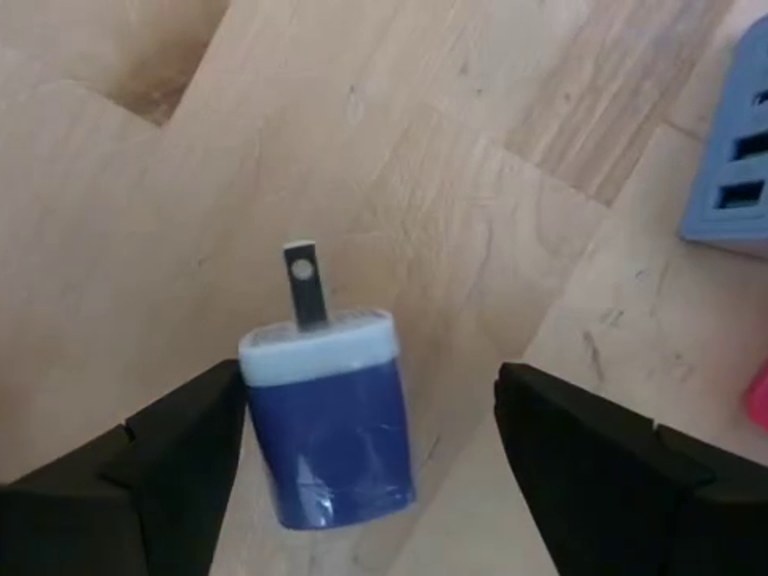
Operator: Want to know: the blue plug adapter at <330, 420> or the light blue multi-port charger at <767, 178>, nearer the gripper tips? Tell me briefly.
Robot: Closer one's the blue plug adapter.
